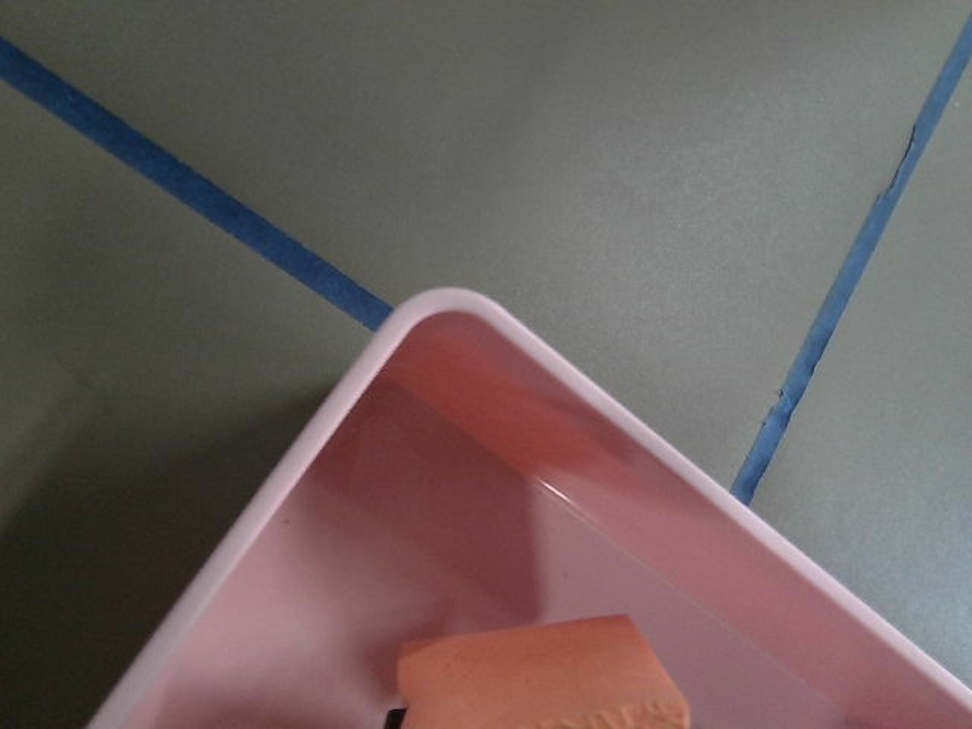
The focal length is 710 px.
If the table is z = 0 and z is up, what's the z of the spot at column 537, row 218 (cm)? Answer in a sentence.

It's 0.0 cm up.

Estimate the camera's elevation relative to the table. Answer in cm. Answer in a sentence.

The camera is at 22.6 cm.

